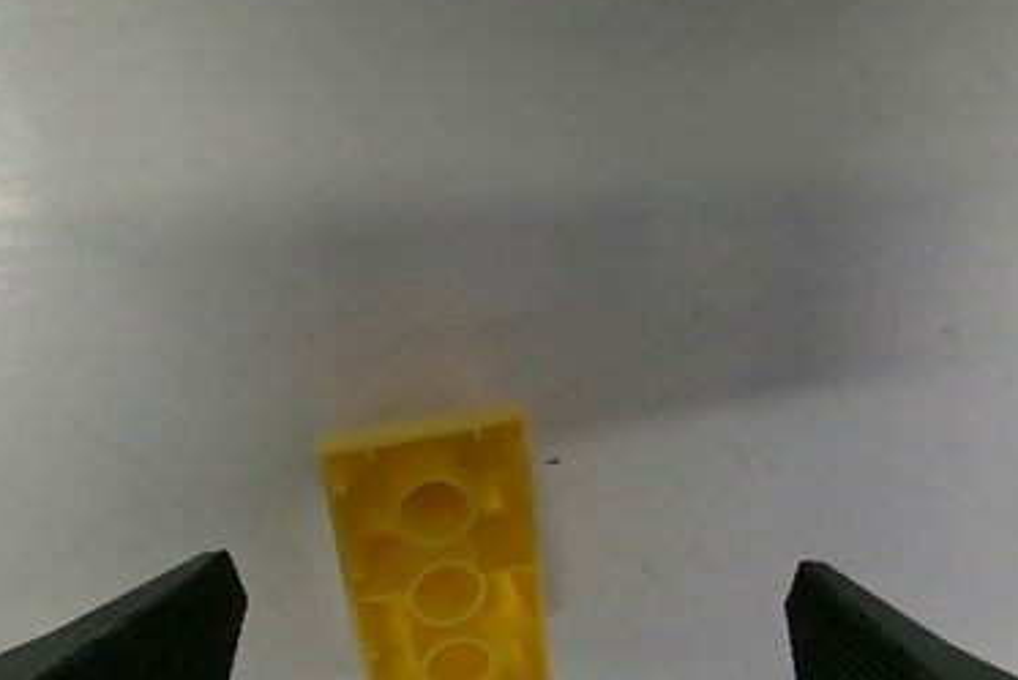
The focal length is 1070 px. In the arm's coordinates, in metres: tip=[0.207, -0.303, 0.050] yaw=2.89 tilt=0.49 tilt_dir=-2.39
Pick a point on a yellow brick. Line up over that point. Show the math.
Yellow brick: at (429, 495)
Going straight down, the gripper lands at: (470, 488)
Offset right in the image ≈ -0.006 m
Offset up in the image ≈ -0.001 m
Image right, in the arm's axes = (cos(yaw), sin(yaw)) = (cos(2.89), sin(2.89)) = (-0.969, 0.249)
Image up, in the arm's axes = (-sin(yaw), cos(yaw)) = (-0.249, -0.969)
Move = offset right × image right + offset up × image up = -0.006 × (-0.969, 0.249) + (-0.001) × (-0.249, -0.969) = (0.006, -0.001) m
Goal = tip + move = (0.207, -0.303) + (0.006, -0.001) = (0.213, -0.304) m
Distance to move = √(0.006² + (-0.001)²) = 0.006 m
Already lined up (within 0.02 m)? 0.006 < 0.02, so yes
